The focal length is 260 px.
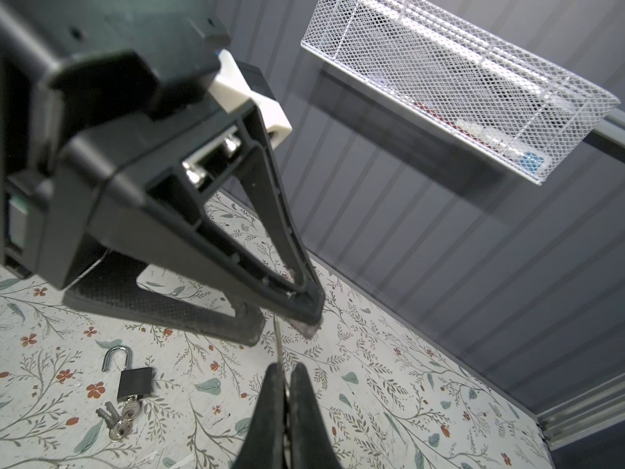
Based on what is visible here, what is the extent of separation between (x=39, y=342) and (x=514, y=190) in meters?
0.721

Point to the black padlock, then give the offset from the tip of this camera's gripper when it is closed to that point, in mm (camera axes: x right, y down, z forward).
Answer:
(134, 383), offset (-189, 107, 183)

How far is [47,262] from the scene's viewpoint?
0.069 meters

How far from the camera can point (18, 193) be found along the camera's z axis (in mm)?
55

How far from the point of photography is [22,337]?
26.3 cm

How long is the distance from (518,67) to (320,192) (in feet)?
1.227

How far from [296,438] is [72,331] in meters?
0.370

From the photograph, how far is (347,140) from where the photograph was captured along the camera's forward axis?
560mm

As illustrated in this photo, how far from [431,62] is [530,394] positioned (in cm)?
66.6

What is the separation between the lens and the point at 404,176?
548 mm

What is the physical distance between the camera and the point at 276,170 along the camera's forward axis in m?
0.103

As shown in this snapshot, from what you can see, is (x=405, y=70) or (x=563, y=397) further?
(x=563, y=397)

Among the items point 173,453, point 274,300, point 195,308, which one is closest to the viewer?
point 274,300

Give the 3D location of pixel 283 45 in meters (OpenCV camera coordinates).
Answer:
(-0.061, -0.366, 0.533)

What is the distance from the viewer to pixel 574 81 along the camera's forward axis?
34.4cm

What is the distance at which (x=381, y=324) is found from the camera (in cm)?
57.7

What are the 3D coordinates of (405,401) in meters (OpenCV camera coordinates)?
(0.151, 0.260, 0.458)

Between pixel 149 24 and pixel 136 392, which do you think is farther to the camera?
pixel 136 392
